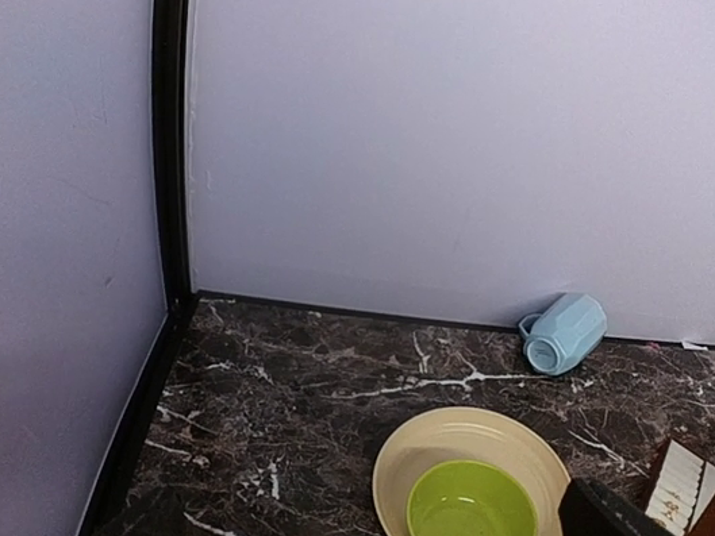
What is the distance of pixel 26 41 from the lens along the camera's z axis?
218 mm

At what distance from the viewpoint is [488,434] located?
0.45 m

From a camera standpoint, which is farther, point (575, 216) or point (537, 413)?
point (575, 216)

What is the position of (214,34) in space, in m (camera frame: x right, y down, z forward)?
(-0.153, -0.249, 0.436)

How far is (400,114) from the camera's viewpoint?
0.48 meters

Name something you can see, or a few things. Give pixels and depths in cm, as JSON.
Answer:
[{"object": "pale blue cup", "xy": [564, 332], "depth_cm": 52.0}, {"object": "yellow plate", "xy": [412, 465], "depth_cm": 41.4}, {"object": "green bowl", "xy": [472, 521], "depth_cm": 35.8}]

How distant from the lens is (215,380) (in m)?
0.47

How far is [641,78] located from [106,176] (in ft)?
1.92

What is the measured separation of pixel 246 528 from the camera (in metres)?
0.34

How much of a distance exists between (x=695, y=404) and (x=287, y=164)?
655 mm

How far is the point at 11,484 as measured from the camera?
245mm

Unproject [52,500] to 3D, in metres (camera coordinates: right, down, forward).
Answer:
(-0.260, 0.196, 0.299)

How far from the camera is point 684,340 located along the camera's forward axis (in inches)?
26.30

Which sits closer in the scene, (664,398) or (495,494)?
(495,494)

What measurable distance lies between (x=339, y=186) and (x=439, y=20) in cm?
21.9

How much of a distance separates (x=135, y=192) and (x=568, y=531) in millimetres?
487

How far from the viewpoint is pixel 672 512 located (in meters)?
0.36

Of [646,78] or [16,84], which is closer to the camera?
[16,84]
